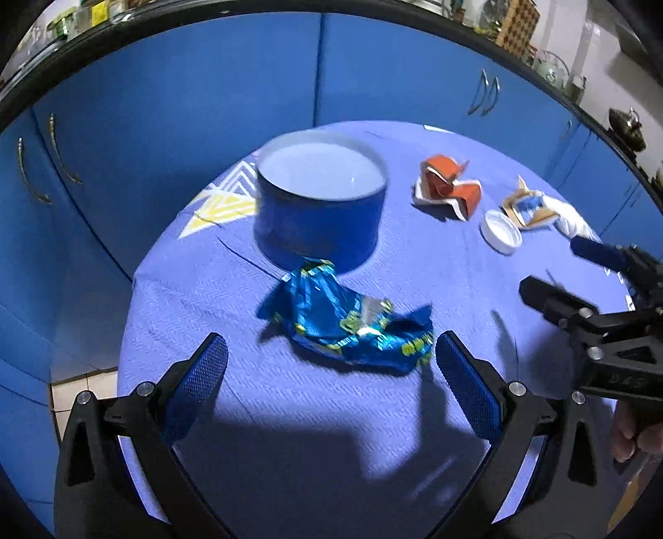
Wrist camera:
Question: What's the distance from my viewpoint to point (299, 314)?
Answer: 9.5 cm

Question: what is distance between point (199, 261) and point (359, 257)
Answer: 9.4 cm

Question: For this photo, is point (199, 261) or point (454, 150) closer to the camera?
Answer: point (199, 261)

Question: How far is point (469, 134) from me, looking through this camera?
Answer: 45.9 cm

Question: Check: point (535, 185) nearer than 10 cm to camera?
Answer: nope

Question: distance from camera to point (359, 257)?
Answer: 14.4 cm

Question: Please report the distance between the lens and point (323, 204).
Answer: 10.8 cm

